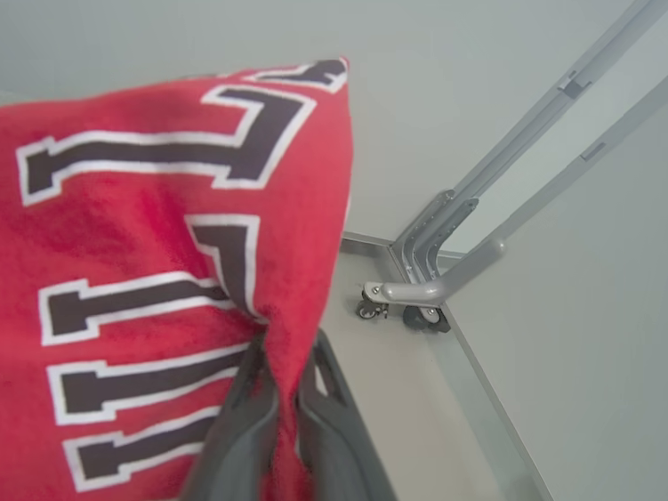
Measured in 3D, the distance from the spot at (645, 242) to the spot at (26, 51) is 30.3 inches.
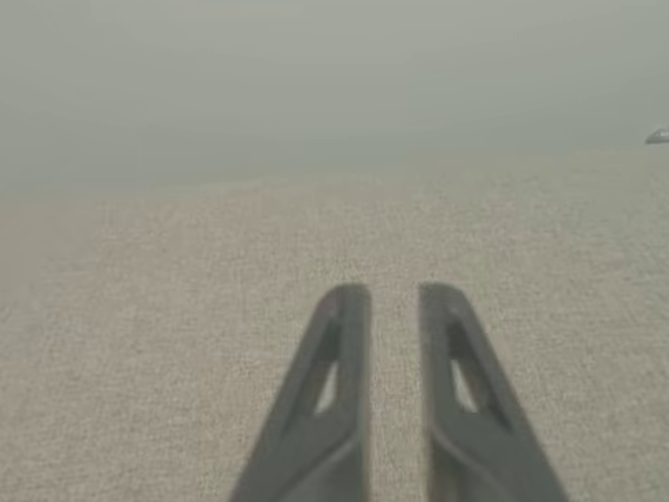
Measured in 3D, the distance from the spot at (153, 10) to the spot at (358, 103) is 7.6 inches.
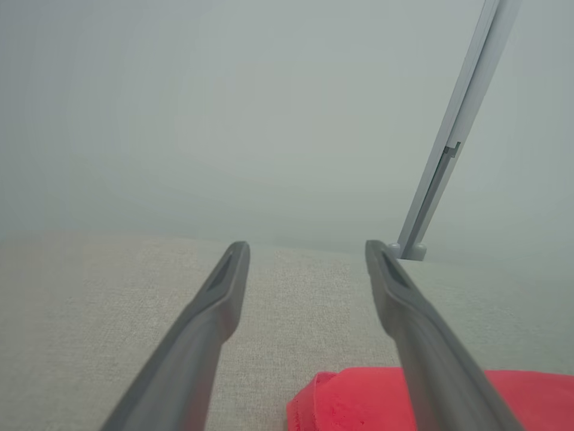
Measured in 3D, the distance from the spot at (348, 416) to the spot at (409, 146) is 21.8 inches.
